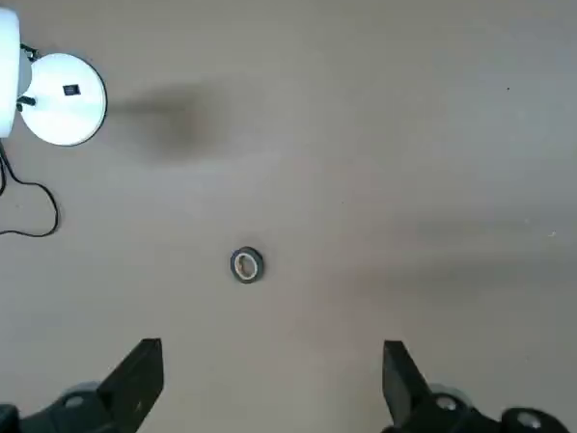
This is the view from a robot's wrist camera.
Query: Along the viewing direction, how far away is the white desk lamp @ column 43, row 94? Measure in meters. Tell me briefly.
Result: 0.574 metres.
Query: Compute the depth of point column 288, row 270 in camera coordinates. Measure in meters. Tell me briefly.
Result: Around 0.583 metres.
Query: what's the real distance the white desk lamp @ column 43, row 94 to point column 456, row 55
Measure in meters. Tell me briefly.
Result: I get 0.615 metres.
Query: Can you tell how far point column 320, row 255 is from the camera? Measure in meters. Tell me briefly.
Result: Close to 0.576 metres.
Query: How far back from the lens is point column 456, row 55? Measure in meters. Tell me briefly.
Result: Roughly 0.532 metres from the viewpoint.
Query: Point column 181, row 295 is how far from point column 557, row 271? Measure in meters. Tell me briefly.
Result: Roughly 0.577 metres in a straight line.
